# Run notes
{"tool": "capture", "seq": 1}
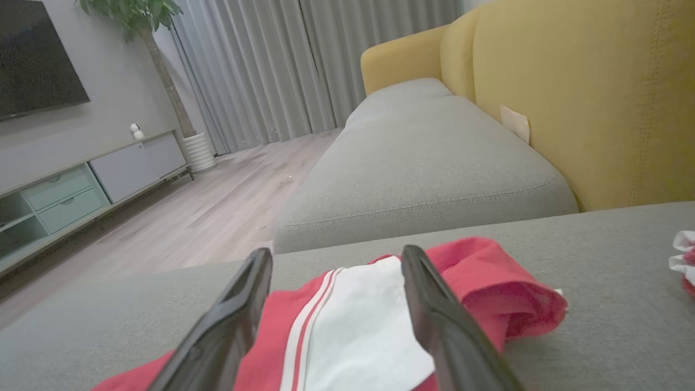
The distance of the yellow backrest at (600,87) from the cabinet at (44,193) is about 8.1 feet.
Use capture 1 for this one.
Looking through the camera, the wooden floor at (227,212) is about 6.2 feet away.
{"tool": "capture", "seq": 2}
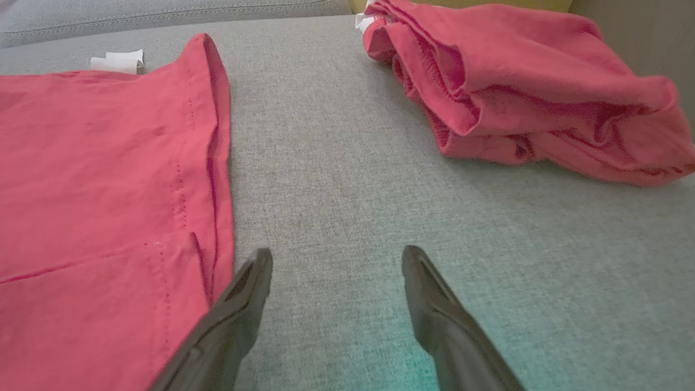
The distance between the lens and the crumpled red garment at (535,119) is 0.5 feet.
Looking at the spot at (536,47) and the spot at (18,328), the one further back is the spot at (536,47).
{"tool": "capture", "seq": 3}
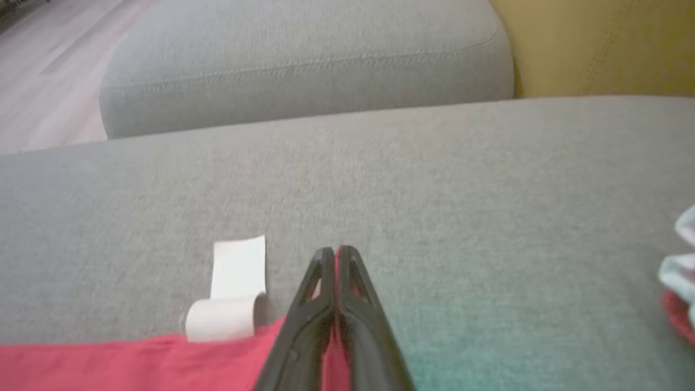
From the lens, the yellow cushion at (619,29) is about 1.0 feet away.
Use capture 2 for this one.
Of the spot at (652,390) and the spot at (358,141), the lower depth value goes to the spot at (652,390).
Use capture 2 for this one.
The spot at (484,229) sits 0.5 feet from the camera.
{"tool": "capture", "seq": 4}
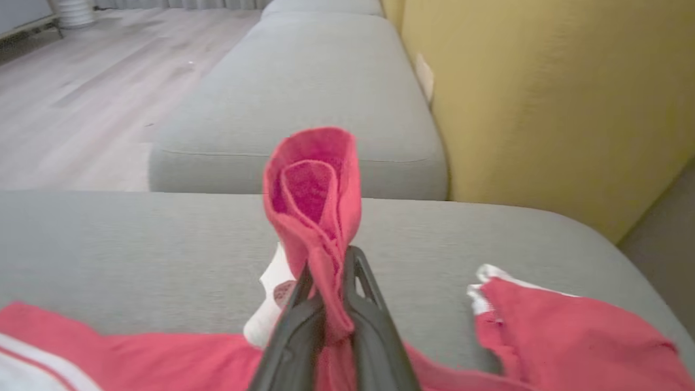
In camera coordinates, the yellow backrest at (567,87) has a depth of 1.4 feet.
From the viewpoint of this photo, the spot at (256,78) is 2.4 feet away.
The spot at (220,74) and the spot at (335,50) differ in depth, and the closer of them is the spot at (220,74).
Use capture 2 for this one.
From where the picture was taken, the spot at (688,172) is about 0.5 feet away.
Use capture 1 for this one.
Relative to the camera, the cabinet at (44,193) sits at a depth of 5.7 feet.
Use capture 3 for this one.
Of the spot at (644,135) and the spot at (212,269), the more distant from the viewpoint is the spot at (644,135).
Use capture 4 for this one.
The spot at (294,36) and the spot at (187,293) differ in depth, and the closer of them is the spot at (187,293).
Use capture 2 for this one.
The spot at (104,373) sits 0.3 feet from the camera.
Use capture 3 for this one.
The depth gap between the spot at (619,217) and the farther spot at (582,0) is 0.5 feet.
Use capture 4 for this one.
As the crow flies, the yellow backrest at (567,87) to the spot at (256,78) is 1.9 feet.
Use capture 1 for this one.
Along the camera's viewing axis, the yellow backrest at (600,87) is 1.6 feet out.
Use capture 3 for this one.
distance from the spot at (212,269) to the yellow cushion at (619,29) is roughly 1.3 feet
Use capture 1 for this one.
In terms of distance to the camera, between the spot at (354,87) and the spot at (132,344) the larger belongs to the spot at (354,87).
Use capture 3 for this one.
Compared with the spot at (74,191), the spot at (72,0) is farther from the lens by 6.2 feet.
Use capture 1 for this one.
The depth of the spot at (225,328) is 0.2 feet.
